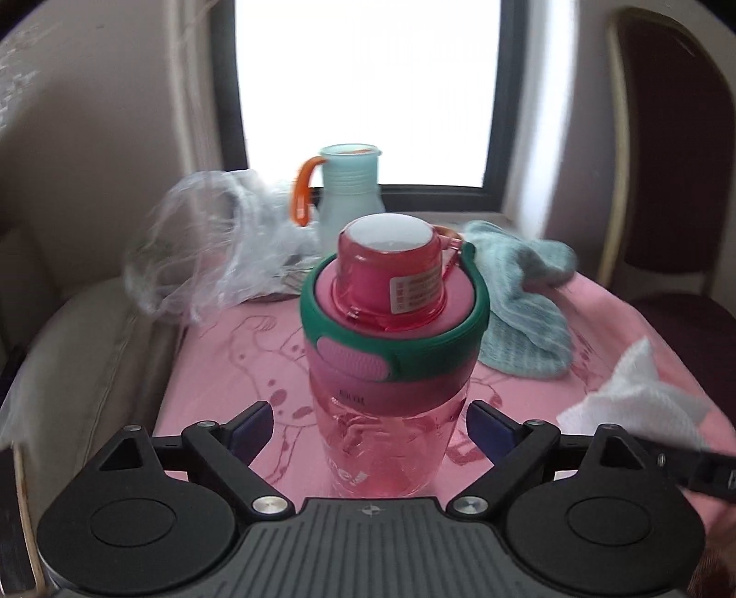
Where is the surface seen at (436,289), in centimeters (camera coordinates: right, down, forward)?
(1.8, -1.0, 9.5)

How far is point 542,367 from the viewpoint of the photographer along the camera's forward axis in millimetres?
287

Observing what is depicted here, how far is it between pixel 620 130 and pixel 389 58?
362mm

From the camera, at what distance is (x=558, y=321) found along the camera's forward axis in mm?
290

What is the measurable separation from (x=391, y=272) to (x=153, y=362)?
383 mm

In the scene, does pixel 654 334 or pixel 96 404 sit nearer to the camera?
pixel 96 404

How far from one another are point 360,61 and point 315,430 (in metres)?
0.525

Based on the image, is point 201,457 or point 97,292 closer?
point 201,457

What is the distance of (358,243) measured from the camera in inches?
3.50

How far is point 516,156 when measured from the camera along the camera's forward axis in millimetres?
497

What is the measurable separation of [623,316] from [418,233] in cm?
39.2

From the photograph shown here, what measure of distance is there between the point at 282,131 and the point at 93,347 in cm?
43.2

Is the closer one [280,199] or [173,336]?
[280,199]

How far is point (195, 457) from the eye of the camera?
0.077 meters

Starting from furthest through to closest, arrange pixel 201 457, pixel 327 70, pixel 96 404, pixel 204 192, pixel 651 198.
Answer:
pixel 327 70, pixel 651 198, pixel 204 192, pixel 96 404, pixel 201 457

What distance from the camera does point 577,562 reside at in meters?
0.039

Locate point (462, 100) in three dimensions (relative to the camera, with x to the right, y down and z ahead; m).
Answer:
(0.151, -0.375, 0.470)

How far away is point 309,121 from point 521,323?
1.474 feet

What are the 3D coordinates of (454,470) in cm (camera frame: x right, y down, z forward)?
(5.8, 10.5, 22.2)

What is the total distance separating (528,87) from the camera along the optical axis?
0.416m

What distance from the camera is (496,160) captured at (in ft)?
1.686

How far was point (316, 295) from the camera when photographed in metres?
0.102

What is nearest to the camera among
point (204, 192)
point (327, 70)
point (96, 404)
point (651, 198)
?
point (96, 404)
